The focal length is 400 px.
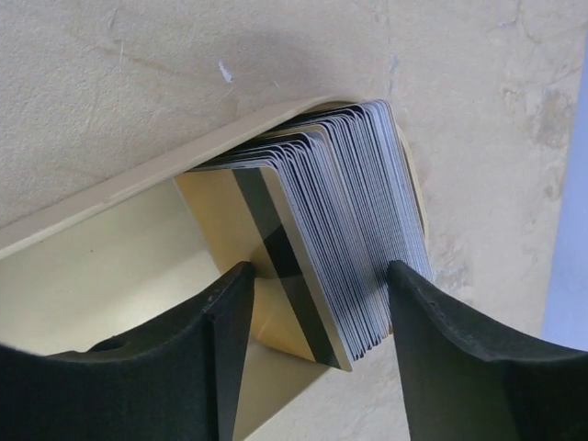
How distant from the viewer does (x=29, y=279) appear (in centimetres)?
14.2

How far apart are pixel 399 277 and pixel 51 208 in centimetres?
11.7

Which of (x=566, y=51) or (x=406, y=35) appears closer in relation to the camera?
(x=406, y=35)

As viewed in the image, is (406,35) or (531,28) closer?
(406,35)

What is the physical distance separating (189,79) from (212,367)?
0.358 ft

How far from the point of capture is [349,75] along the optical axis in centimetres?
19.0

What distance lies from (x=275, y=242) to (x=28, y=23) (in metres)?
0.102

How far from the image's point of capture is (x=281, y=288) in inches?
5.65

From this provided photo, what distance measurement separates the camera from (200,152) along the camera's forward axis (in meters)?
0.126

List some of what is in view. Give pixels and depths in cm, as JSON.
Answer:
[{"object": "gold-faced card", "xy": [216, 207], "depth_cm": 14.7}, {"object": "tray", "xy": [84, 294], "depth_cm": 15.1}]

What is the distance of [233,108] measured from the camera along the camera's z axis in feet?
0.545

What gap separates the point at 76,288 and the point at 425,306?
0.124 m

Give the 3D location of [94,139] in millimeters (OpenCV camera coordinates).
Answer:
(-69, -28, 144)

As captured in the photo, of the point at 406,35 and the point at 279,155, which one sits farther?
the point at 406,35

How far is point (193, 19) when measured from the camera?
5.99 inches

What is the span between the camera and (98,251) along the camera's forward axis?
0.151 m

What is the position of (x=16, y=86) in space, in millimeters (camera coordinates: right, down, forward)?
(-86, -42, 131)

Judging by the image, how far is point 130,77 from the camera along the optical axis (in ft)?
0.478
